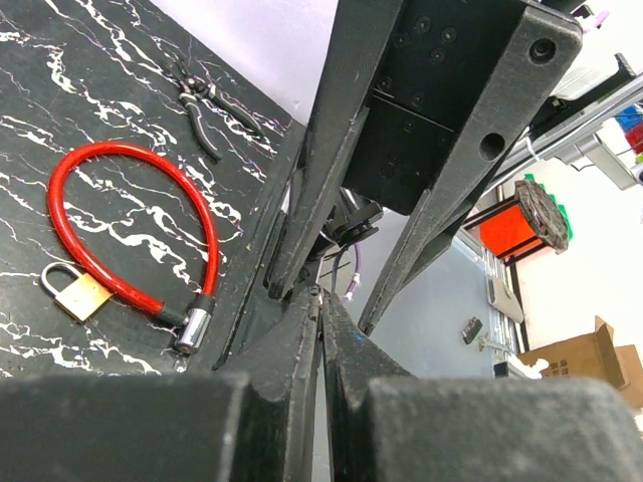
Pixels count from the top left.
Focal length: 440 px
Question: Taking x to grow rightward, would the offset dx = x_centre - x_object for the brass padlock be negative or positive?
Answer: Positive.

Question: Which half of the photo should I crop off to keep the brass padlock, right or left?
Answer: Right.

